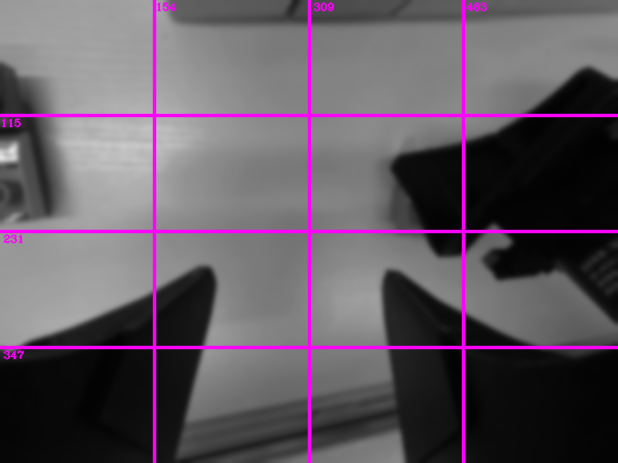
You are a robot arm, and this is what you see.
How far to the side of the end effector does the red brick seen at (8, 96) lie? left: 14.5 cm
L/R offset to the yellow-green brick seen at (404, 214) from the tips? right: 7.4 cm
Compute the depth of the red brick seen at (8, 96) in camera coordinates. 18.7 cm
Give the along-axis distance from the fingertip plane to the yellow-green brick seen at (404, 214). 10.4 cm
